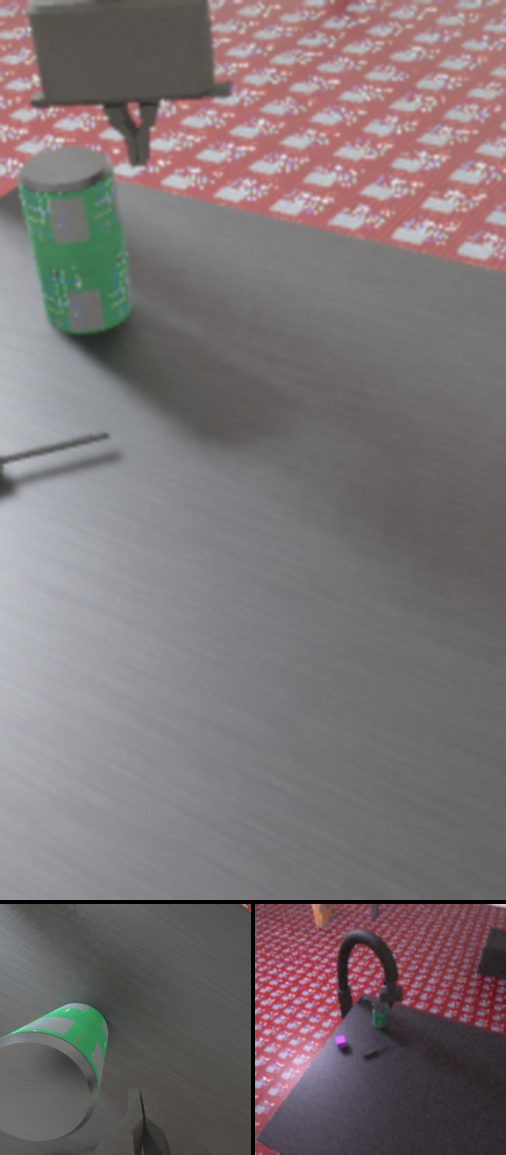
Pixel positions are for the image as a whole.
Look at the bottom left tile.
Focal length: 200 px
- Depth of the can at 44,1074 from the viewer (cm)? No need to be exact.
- Roughly 10 centimeters
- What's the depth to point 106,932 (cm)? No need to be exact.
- Roughly 19 centimeters
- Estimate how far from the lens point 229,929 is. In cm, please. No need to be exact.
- Roughly 20 centimeters
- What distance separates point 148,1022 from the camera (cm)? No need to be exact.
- Roughly 22 centimeters
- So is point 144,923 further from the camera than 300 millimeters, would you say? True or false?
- False
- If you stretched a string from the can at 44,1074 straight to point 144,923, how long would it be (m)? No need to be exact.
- Roughly 0.17 meters
